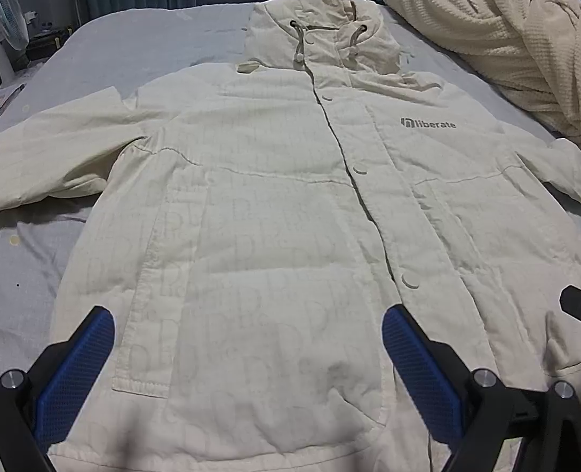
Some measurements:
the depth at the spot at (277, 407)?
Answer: approx. 5.8 inches
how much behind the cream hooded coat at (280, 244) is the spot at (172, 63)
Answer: approx. 10.7 inches
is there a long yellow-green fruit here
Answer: nope
